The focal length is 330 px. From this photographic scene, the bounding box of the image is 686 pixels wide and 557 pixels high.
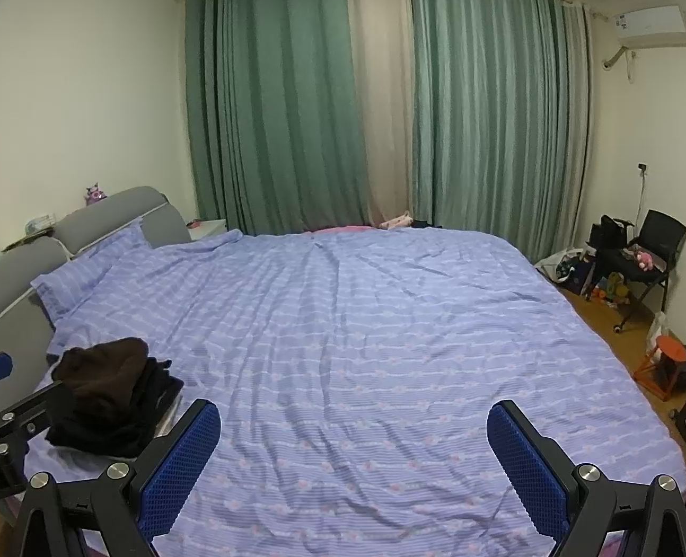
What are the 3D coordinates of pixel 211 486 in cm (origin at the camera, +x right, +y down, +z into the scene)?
(-25.8, 39.0, 49.6)

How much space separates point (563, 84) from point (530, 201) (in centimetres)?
112.1

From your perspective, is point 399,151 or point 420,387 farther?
point 399,151

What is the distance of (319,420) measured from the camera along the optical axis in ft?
2.10

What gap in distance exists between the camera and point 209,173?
8.097 feet

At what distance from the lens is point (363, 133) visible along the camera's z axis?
2.27 m

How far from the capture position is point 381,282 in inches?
46.63

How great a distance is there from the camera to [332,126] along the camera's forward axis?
7.525 ft

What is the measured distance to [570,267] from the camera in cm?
216.7

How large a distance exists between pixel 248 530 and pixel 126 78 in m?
2.47

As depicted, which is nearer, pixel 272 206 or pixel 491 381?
pixel 491 381

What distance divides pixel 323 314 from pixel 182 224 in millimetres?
1413

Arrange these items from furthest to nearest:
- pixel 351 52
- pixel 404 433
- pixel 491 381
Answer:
pixel 351 52 > pixel 491 381 > pixel 404 433

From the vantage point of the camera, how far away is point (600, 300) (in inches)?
80.19

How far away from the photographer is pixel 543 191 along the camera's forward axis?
7.606 feet

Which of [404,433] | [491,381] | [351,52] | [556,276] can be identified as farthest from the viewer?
[556,276]

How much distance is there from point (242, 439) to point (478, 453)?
0.48 meters

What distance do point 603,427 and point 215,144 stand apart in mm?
2820

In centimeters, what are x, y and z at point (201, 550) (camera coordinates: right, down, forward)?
(-24.6, 44.6, 36.5)

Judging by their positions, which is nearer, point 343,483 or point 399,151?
point 343,483

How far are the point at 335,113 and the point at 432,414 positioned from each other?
86.98 inches

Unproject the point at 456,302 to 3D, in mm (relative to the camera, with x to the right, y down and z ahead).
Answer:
(375, 76, 1040)

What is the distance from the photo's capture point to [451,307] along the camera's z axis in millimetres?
1017
